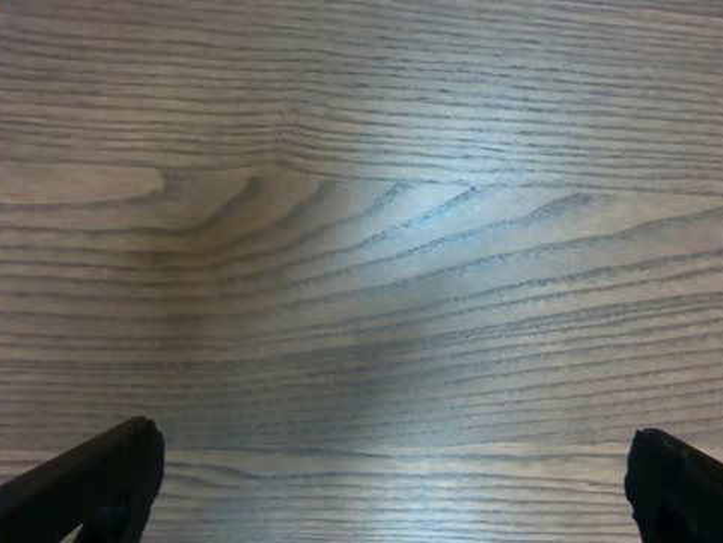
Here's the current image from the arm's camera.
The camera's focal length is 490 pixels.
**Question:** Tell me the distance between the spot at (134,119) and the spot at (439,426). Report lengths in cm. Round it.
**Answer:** about 19 cm

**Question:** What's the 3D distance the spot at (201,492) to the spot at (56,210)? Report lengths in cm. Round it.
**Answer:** about 14 cm

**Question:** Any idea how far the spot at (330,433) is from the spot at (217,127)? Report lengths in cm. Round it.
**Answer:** about 14 cm

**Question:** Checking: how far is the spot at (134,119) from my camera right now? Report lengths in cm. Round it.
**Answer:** about 21 cm

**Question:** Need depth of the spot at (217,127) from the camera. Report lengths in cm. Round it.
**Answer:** about 21 cm

